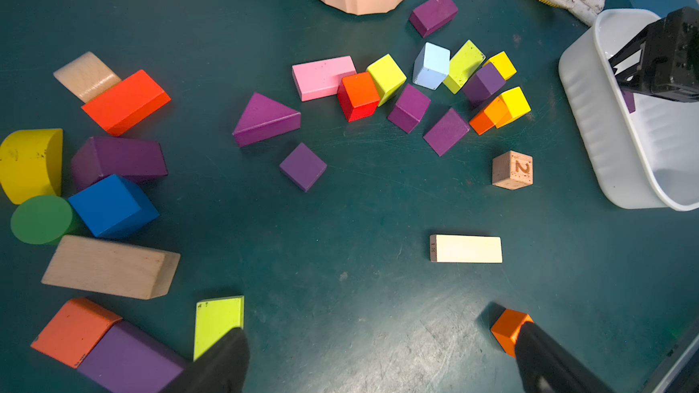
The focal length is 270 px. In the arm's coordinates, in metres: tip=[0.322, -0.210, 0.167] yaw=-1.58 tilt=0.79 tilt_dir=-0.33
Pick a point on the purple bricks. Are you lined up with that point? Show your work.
Purple bricks: pixel (267, 118)
Spot straight below the gripper: (328, 288)
Offset right in the picture: about -0.059 m
Offset up in the picture: about 0.128 m
Picture right, in the arm's axes = (cos(yaw), sin(yaw)) = (cos(-1.58), sin(-1.58)) = (-0.009, -1.000)
Picture up, in the arm's axes = (-sin(yaw), cos(yaw)) = (1.000, -0.009)
Move = offset right * picture right + offset up * picture up = -0.059 * (-0.009, -1.000) + 0.128 * (1.000, -0.009) = (0.129, 0.058) m
New position = tip + move = (0.322, -0.210) + (0.129, 0.058) = (0.451, -0.152) m
Length of the move = sqrt(0.129^2 + 0.058^2) = 0.141 m
Lined up (within 0.02 m)? 0.141 >= 0.02, so no
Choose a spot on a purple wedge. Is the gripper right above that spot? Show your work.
Purple wedge: pixel (446, 131)
Spot straight below the gripper: (328, 288)
Offset right in the picture: about 0.115 m
Offset up in the picture: about 0.143 m
Picture right, in the arm's axes = (cos(yaw), sin(yaw)) = (cos(-1.58), sin(-1.58)) = (-0.009, -1.000)
Picture up, in the arm's axes = (-sin(yaw), cos(yaw)) = (1.000, -0.009)
Move = offset right * picture right + offset up * picture up = 0.115 * (-0.009, -1.000) + 0.143 * (1.000, -0.009) = (0.142, -0.116) m
New position = tip + move = (0.322, -0.210) + (0.142, -0.116) = (0.464, -0.326) m
Length of the move = sqrt(0.142^2 + (-0.116)^2) = 0.183 m
Lined up (within 0.02 m)? 0.183 >= 0.02, so no
